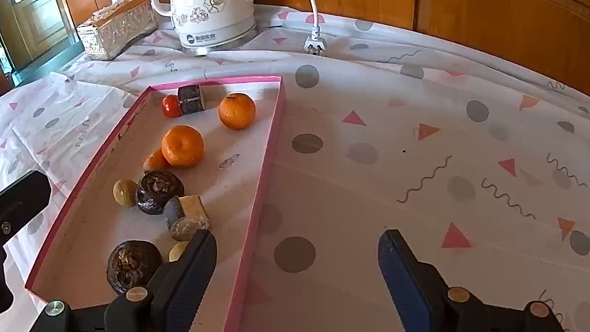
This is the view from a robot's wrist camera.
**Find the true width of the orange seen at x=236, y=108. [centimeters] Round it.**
about 4 centimeters

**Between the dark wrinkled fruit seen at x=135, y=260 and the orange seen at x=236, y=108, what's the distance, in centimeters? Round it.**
about 18 centimeters

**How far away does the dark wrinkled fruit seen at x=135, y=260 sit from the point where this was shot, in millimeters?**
about 186 millimeters

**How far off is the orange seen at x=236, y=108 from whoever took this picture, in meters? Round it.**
about 0.31 meters

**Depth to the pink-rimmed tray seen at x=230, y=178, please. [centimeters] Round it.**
about 28 centimeters

